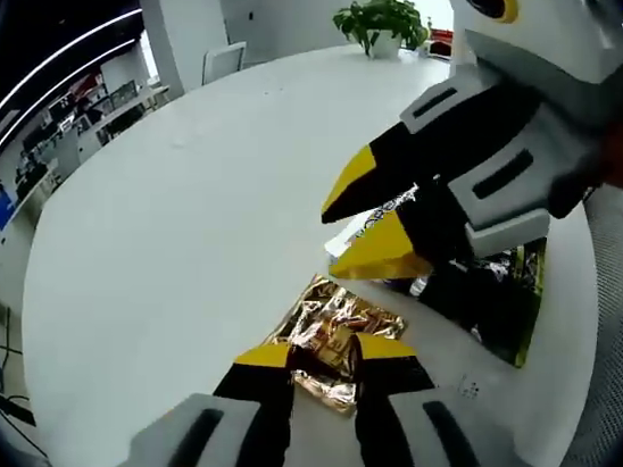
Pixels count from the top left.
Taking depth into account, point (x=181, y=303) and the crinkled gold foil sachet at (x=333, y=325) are 11.1 centimeters apart.
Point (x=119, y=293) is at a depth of 16.4 centimeters.
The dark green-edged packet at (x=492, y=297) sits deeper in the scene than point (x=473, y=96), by 4.5 centimeters.
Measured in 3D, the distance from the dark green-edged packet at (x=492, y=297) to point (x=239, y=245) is 18.7 centimeters.
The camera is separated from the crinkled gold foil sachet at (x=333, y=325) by 13.1 centimeters.
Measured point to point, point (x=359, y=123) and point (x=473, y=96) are 24.3 centimeters apart.
